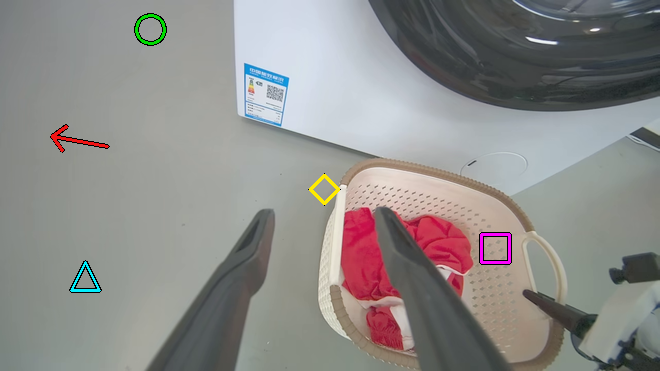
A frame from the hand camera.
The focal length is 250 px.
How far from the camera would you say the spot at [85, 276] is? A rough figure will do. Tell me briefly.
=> Looks like 0.32 metres.
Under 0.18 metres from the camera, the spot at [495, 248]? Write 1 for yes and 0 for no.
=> 0
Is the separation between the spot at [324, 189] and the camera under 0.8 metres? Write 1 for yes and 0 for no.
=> 1
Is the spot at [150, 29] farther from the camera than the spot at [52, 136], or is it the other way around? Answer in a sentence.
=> I think the spot at [150, 29].
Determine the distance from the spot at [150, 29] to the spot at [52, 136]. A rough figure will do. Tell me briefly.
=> roughly 0.30 metres
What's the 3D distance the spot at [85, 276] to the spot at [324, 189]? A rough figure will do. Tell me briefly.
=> Best guess: 0.36 metres.
